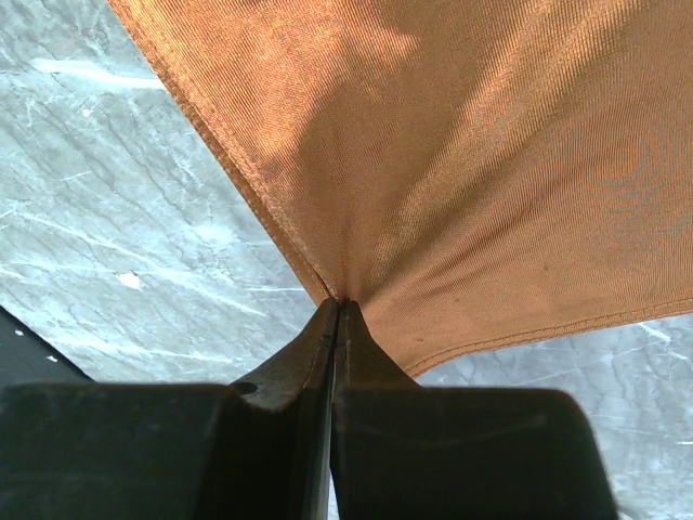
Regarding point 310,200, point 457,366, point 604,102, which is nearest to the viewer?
point 604,102

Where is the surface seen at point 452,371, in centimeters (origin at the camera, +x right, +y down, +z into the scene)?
(4.2, 4.9, 18.4)

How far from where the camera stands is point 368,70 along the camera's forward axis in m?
0.105

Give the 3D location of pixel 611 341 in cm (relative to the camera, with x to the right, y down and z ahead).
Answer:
(9.9, 3.2, 16.2)

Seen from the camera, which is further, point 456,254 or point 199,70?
point 456,254

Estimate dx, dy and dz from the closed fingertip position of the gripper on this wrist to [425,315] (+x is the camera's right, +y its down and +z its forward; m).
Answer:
(0.031, 0.003, 0.008)

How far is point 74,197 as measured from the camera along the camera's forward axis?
0.145m

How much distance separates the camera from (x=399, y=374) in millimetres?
83

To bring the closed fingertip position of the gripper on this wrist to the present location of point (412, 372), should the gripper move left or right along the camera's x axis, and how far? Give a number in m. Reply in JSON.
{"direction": "right", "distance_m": 0.029}

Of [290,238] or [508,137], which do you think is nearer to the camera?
[508,137]

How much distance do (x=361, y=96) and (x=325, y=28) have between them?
18mm

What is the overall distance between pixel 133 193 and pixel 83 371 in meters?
0.130

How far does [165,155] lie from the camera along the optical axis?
0.130m

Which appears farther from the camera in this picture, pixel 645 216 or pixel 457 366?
pixel 457 366

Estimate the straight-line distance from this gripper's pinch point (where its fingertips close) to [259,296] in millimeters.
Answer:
37

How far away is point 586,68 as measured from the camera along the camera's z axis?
0.329ft

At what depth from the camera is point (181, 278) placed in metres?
0.165

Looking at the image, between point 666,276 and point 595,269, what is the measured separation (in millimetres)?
23

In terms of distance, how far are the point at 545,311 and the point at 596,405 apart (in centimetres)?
7.2

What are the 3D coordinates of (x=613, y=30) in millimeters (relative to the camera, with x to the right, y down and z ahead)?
(58, -51, 95)

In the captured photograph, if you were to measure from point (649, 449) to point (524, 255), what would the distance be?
0.150 metres

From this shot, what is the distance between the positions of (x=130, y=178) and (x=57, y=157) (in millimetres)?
23

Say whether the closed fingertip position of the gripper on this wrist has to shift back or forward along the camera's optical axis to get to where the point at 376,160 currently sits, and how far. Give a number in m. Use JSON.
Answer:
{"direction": "back", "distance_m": 0.028}

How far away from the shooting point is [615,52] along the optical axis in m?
0.098

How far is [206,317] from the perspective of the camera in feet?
0.588

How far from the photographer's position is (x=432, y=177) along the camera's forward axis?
123 millimetres

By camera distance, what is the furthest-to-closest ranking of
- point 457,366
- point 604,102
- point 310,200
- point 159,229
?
point 457,366, point 159,229, point 310,200, point 604,102
